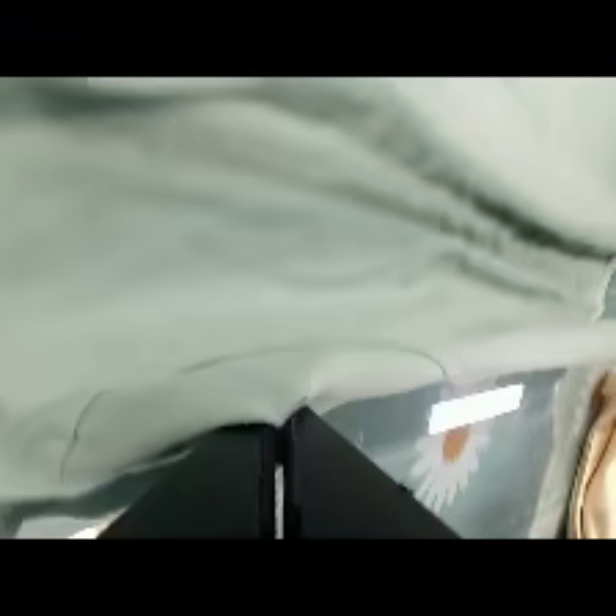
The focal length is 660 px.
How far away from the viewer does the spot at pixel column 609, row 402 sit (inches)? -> That's 27.0 in.
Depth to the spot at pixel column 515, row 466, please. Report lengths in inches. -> Approximately 22.9 in.
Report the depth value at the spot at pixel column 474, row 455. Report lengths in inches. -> Approximately 20.4 in.
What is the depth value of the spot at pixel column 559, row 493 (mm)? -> Depth: 676 mm.
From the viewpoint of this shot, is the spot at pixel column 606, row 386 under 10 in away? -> no
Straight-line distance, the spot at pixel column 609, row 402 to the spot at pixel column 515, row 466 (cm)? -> Roughly 17.5 cm in a straight line.
